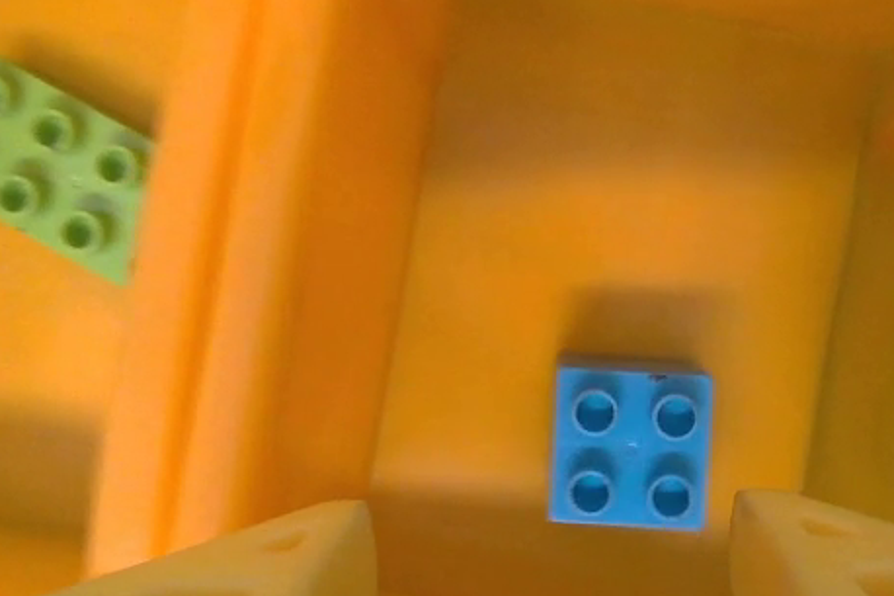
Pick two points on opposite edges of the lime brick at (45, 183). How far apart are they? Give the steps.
Real span ~ 3.2 cm
Endpoints: (20, 230), (89, 105)
Span in the image = sqrt((89 - 20)**2 + (230 - 105)**2) = 143 px
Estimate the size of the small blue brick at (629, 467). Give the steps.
Real span ~ 3.2 cm
Endpoints: (627, 526), (635, 368)
Span in the image = sqrt((635 - 627)**2 + (526 - 368)**2) = 158 px
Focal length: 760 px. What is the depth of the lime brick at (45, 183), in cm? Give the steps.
Distance from the camera = focal length * real span / span in the image = 760 * 3.2 / 143 = 17.0 cm
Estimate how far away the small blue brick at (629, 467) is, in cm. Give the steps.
Distance from the camera = focal length * real span / span in the image = 760 * 3.2 / 158 = 15.4 cm
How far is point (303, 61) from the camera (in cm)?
9.8
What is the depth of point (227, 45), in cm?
9.9
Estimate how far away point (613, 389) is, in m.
0.154
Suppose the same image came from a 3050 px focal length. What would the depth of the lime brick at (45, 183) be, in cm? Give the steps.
Distance from the camera = focal length * real span / span in the image = 3050 * 3.2 / 143 = 68.3 cm
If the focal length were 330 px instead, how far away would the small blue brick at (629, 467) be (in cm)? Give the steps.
Distance from the camera = focal length * real span / span in the image = 330 * 3.2 / 158 = 6.7 cm
